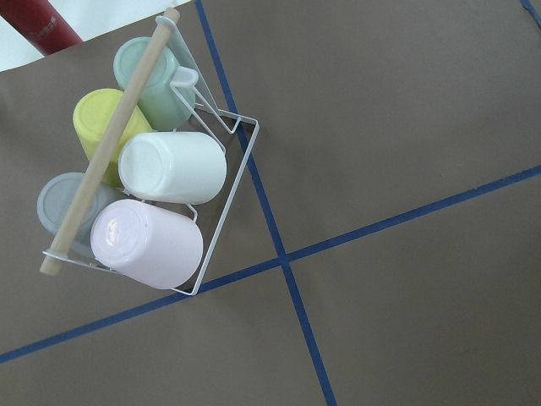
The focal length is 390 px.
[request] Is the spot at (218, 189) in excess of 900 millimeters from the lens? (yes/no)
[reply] No.
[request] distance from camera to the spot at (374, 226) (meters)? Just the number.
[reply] 0.453
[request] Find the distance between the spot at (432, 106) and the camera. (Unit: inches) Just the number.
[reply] 18.9
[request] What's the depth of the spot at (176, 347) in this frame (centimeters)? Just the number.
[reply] 44.5
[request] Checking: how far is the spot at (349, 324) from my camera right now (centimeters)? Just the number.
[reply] 42.9
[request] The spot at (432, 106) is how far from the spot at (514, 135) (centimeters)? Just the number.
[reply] 9.8
